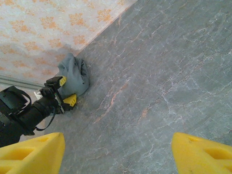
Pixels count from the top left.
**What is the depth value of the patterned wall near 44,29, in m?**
0.489 meters

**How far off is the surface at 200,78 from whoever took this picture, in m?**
0.275 meters

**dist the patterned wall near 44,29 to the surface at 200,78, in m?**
0.503 meters

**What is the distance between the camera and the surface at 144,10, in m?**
0.413 meters

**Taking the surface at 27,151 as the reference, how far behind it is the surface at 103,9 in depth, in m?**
0.386 meters

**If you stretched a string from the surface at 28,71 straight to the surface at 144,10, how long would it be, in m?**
0.597 meters

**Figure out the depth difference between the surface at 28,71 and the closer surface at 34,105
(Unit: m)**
0.278 meters

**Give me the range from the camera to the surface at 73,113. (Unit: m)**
0.537 meters

